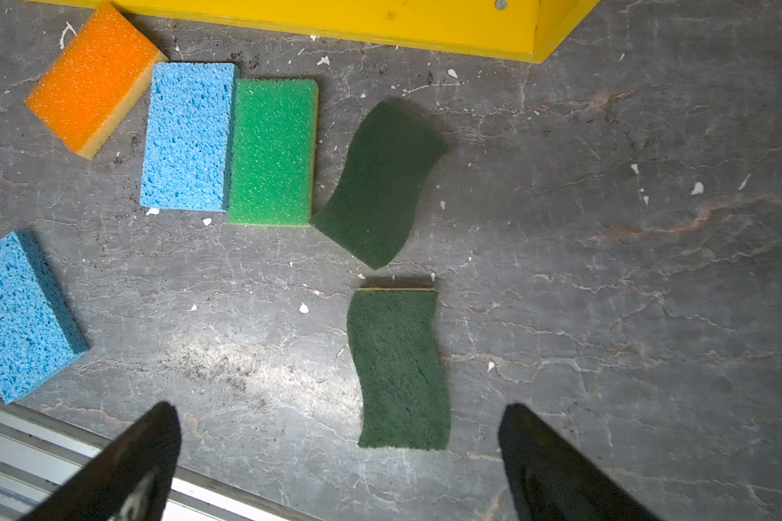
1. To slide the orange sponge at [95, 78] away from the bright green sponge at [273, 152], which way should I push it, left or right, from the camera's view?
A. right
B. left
B. left
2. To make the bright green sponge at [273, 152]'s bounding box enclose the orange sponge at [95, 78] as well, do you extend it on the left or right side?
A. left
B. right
A. left
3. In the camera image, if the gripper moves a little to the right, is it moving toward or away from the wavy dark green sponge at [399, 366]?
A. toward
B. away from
A. toward
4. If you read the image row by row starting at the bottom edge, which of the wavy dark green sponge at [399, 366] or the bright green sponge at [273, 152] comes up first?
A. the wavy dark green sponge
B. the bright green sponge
A. the wavy dark green sponge
